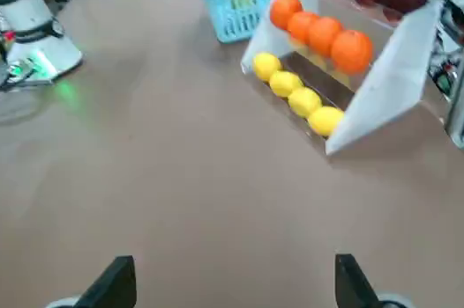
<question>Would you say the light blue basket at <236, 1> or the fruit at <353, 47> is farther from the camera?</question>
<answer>the light blue basket</answer>
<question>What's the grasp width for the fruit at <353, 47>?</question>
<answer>about 72 mm</answer>
